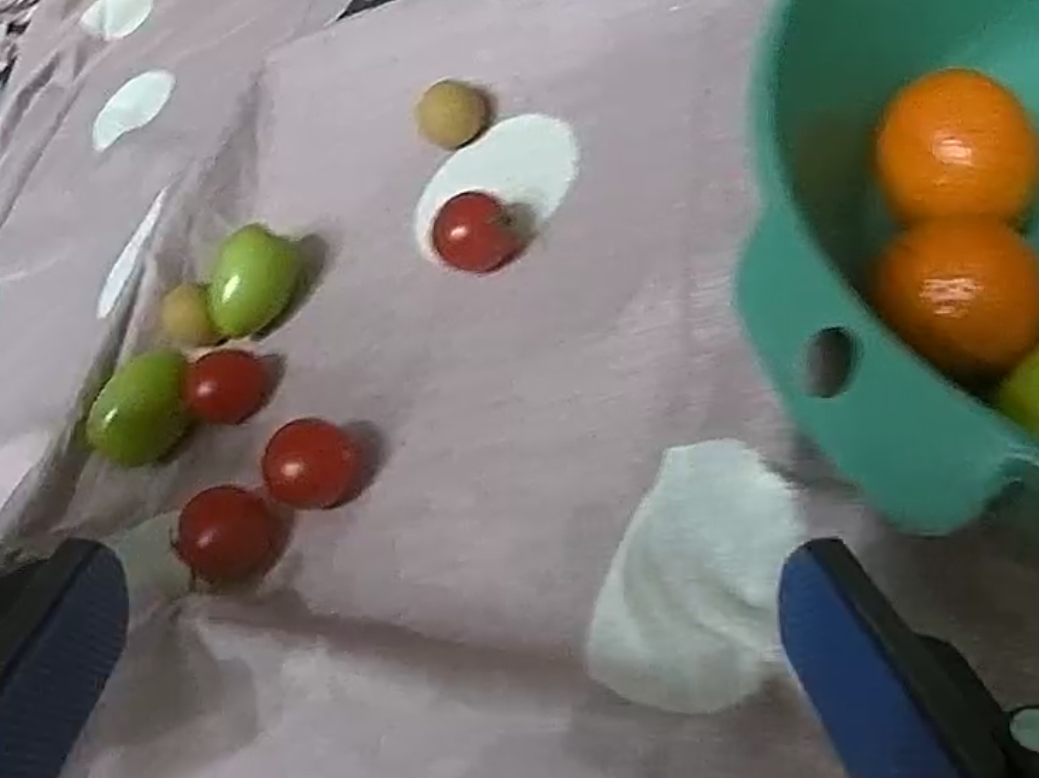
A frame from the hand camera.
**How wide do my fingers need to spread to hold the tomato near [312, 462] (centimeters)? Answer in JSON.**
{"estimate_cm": 3.1}

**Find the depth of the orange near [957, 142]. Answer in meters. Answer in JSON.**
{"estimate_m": 0.180}

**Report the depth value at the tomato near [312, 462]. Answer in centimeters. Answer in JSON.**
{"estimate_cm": 25.7}

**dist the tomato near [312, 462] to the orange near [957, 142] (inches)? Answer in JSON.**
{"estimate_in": 7.8}

